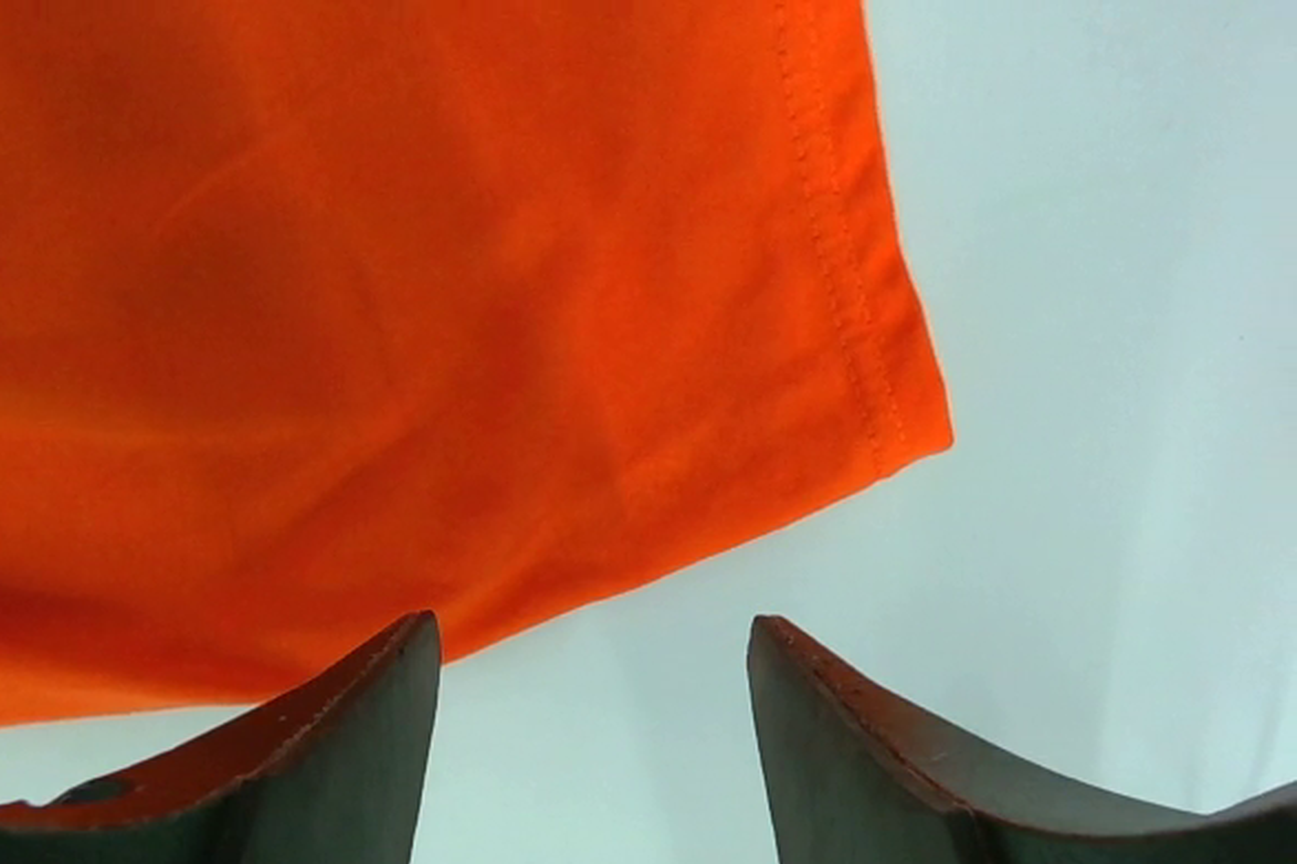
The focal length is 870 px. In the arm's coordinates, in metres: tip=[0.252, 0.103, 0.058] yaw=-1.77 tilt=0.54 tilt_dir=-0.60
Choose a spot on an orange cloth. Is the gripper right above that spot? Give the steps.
Orange cloth: pixel (312, 319)
Going straight down, the gripper lands at: (548, 537)
Gap right in the image ≈ -0.043 m
Gap up in the image ≈ 0.050 m
Image right, in the arm's axes = (cos(yaw), sin(yaw)) = (cos(-1.77), sin(-1.77)) = (-0.198, -0.980)
Image up, in the arm's axes = (-sin(yaw), cos(yaw)) = (0.980, -0.198)
Move = gap right × image right + gap up × image up = -0.043 × (-0.198, -0.980) + 0.050 × (0.980, -0.198) = (0.058, 0.032) m
New position = tip + move = (0.252, 0.103) + (0.058, 0.032) = (0.310, 0.135) m
Distance to move = √(0.058² + 0.032²) = 0.066 m
Lined up (within 0.02 m)? 0.066 ≥ 0.02, so no
